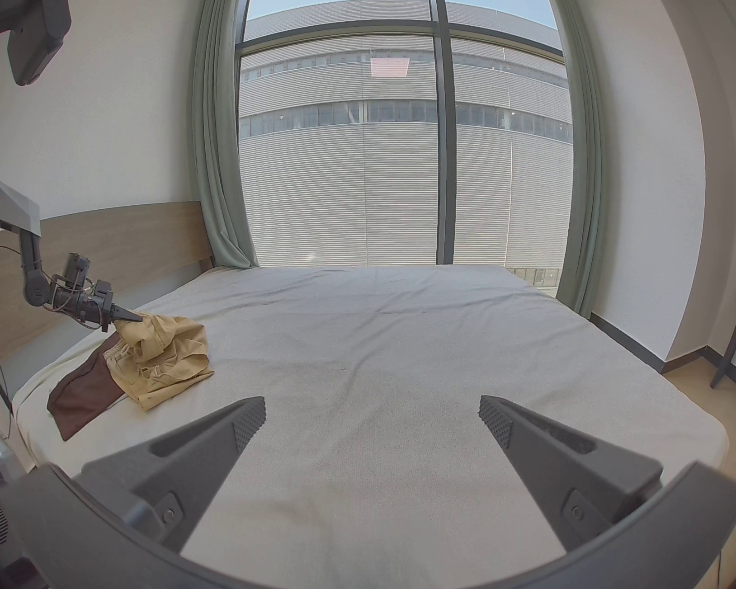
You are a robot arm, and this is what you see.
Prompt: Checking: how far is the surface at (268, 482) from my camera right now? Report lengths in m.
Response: The depth is 0.279 metres.

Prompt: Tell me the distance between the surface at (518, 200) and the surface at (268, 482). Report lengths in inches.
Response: It comes to 69.4 inches.

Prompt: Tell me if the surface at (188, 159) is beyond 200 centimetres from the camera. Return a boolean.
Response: false

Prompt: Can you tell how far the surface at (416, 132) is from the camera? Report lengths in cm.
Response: Somewhere near 128.7 centimetres.

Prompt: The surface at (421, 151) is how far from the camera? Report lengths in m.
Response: About 1.332 metres from the camera.

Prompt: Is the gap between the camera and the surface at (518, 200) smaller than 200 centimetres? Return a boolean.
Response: true

